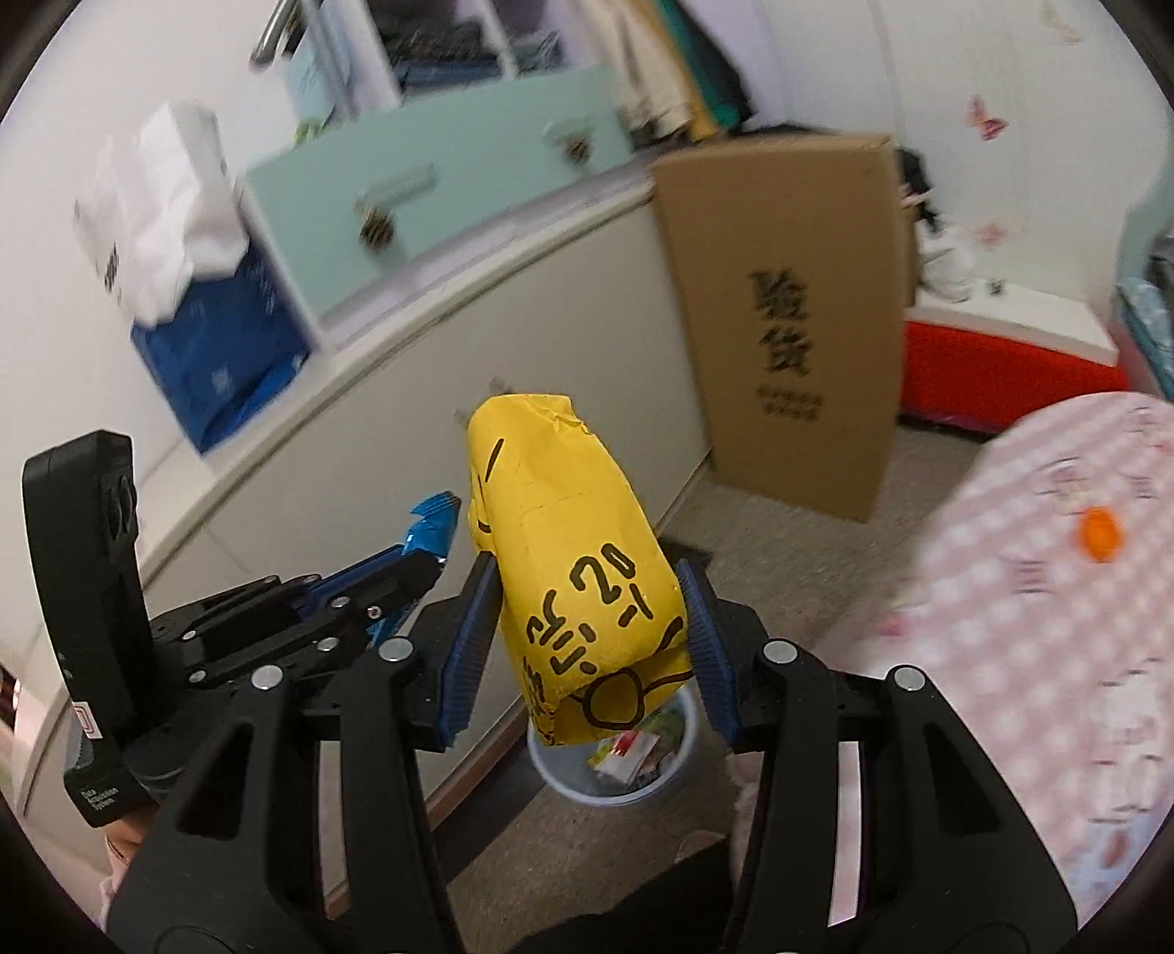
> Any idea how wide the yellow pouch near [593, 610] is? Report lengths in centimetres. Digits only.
3.8
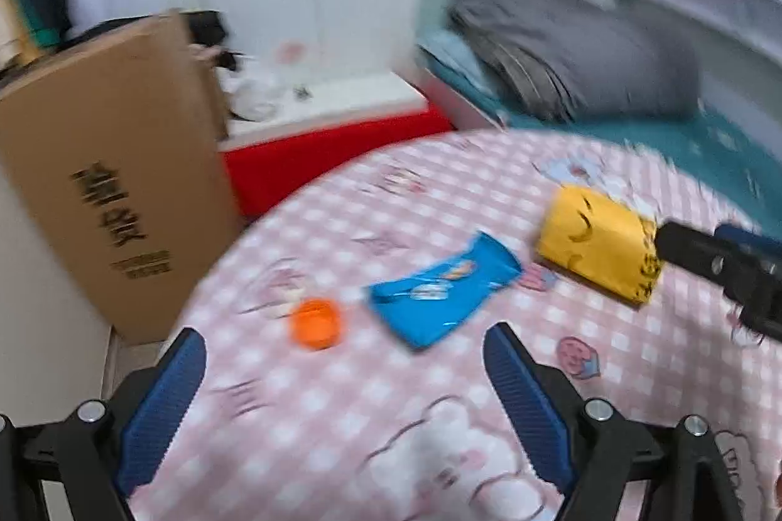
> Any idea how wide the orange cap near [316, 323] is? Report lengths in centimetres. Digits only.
2.9
